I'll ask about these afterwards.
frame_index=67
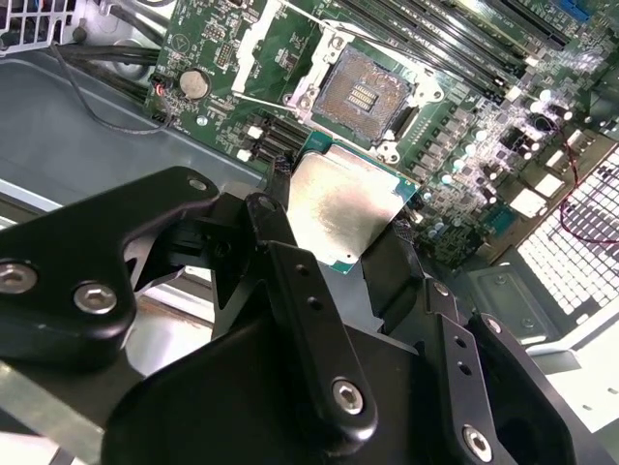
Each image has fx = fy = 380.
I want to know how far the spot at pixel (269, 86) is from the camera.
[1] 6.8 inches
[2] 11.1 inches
[2] 11.1 inches
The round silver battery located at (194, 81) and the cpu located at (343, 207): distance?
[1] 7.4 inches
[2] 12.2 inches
[1] 7.4 inches
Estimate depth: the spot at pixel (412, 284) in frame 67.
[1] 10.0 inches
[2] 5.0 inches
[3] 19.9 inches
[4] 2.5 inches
[2] 5.0 inches
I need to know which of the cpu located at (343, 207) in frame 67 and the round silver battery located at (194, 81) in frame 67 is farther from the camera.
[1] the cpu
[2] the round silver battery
[2] the round silver battery
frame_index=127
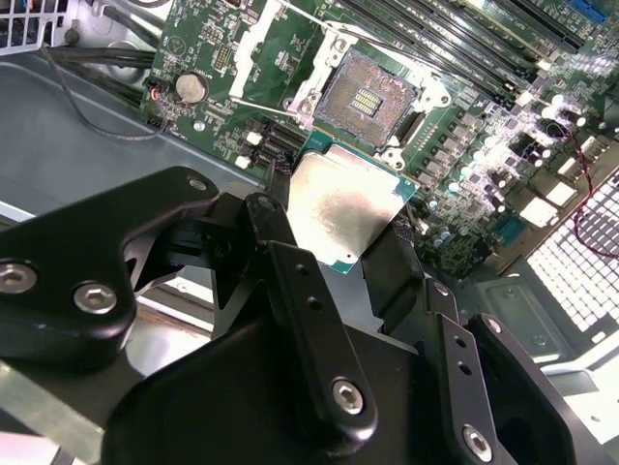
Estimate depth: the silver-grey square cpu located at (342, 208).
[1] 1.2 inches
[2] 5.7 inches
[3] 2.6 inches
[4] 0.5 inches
[2] 5.7 inches
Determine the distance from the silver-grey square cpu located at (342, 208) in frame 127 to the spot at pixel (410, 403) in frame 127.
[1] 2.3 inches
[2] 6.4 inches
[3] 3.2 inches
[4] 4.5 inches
[3] 3.2 inches
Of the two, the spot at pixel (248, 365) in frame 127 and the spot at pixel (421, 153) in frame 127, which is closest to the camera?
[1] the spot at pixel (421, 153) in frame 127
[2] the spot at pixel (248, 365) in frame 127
[2] the spot at pixel (248, 365) in frame 127
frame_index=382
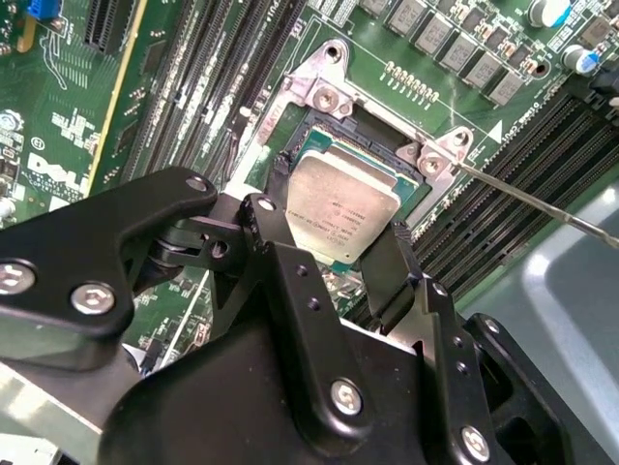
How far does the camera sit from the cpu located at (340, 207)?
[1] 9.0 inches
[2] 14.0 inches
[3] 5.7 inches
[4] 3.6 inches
[3] 5.7 inches
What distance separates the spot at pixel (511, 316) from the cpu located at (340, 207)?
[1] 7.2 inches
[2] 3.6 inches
[2] 3.6 inches
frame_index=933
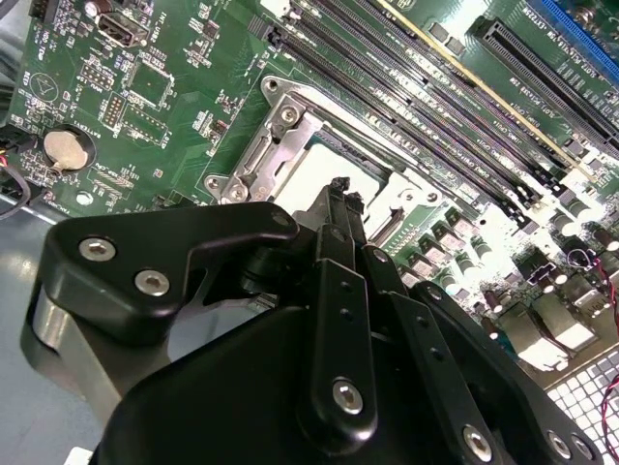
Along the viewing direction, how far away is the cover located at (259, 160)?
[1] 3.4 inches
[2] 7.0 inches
[2] 7.0 inches
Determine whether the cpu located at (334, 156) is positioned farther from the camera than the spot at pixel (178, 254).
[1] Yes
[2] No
[1] Yes
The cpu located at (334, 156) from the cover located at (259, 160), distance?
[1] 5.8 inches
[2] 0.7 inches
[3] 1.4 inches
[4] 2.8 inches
[3] 1.4 inches
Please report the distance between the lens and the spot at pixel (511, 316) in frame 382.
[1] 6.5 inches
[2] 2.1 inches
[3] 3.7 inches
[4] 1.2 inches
[1] 6.5 inches
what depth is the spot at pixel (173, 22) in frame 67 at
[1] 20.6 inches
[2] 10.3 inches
[2] 10.3 inches
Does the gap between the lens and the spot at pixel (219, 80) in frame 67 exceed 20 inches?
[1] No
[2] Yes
[1] No
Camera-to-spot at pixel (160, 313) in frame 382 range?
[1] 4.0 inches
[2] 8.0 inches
[2] 8.0 inches
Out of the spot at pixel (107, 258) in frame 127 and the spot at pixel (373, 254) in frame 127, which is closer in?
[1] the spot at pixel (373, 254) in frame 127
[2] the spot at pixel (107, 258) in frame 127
[2] the spot at pixel (107, 258) in frame 127
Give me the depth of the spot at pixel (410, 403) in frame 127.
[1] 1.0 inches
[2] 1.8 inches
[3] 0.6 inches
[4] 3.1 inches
[4] 3.1 inches
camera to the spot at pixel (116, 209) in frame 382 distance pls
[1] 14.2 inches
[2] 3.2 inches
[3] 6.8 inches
[2] 3.2 inches
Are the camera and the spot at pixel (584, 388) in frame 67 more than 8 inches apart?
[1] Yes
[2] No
[1] Yes
